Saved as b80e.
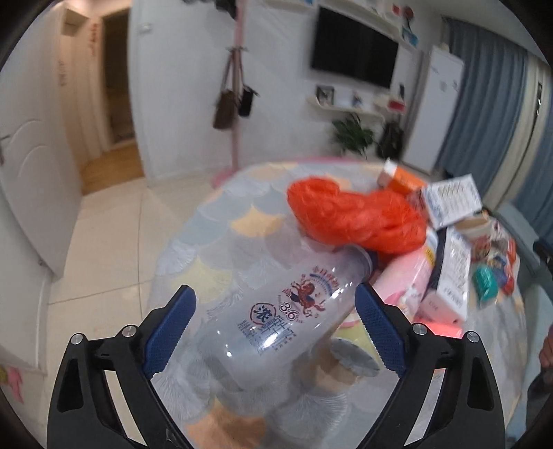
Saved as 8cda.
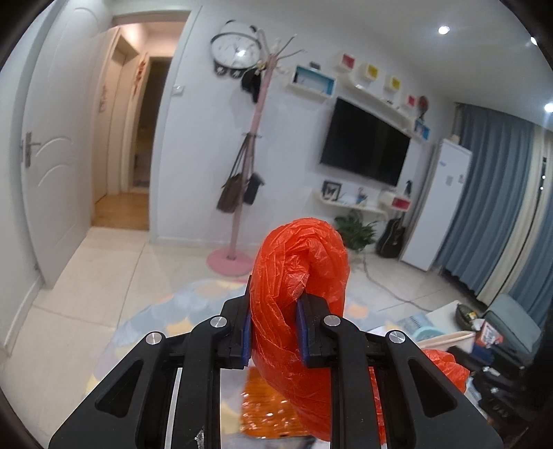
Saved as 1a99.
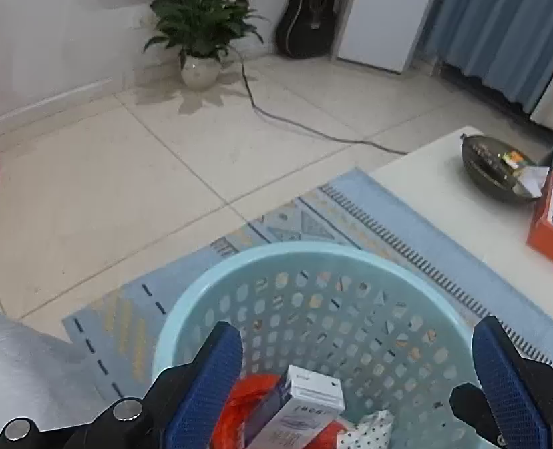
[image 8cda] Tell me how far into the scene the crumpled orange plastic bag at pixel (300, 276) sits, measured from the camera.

Approx. 0.10 meters.

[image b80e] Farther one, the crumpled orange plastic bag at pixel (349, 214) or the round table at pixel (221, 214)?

The round table.

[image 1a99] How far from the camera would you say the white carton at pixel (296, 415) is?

Approx. 0.33 meters.

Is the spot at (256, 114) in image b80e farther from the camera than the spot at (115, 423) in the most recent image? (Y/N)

Y.

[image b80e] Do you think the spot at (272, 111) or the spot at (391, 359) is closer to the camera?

The spot at (391, 359).

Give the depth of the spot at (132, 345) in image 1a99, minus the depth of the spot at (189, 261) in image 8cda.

-1.05 meters.

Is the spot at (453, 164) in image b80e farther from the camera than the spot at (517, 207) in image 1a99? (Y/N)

Y.

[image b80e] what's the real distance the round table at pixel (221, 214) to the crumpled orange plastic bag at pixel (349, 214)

Approx. 0.14 meters.

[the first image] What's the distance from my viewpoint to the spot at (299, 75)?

Approx. 1.38 meters.

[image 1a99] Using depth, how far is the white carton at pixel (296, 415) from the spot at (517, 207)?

Approx. 0.86 meters.

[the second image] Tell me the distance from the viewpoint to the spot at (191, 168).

Approx. 1.49 meters.

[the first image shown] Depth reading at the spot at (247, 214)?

Approx. 0.24 meters.

